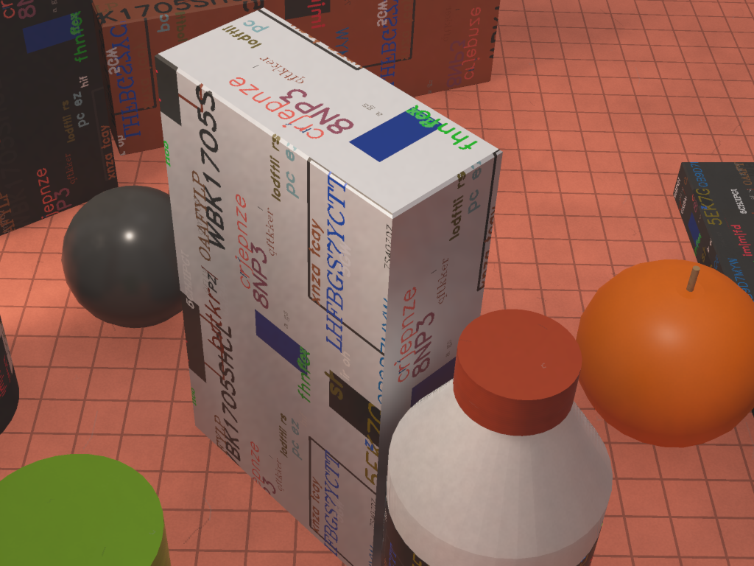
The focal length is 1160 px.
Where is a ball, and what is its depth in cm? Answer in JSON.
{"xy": [124, 257], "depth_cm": 43.4}
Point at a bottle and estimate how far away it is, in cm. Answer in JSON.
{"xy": [499, 456], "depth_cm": 28.0}
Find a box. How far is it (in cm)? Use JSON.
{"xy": [317, 261], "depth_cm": 31.2}
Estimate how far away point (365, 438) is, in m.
0.340
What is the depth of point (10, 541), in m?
0.319
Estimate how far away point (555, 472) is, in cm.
28.4
